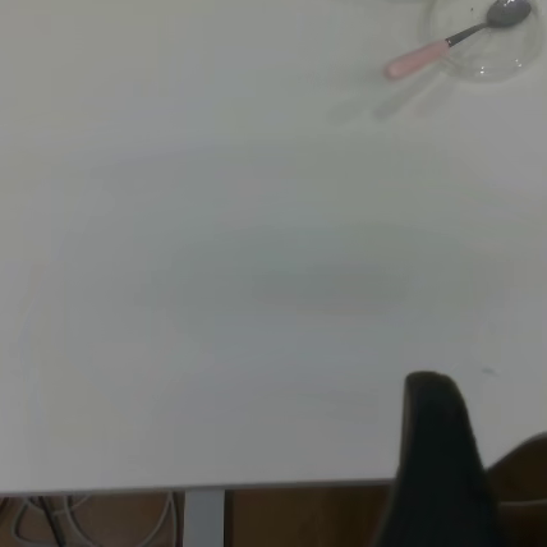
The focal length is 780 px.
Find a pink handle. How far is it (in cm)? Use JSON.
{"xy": [403, 67], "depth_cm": 56.4}
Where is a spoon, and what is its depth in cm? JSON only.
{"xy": [510, 9], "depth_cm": 58.8}
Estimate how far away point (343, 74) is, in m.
0.567
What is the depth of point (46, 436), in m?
0.462
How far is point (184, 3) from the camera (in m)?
0.600
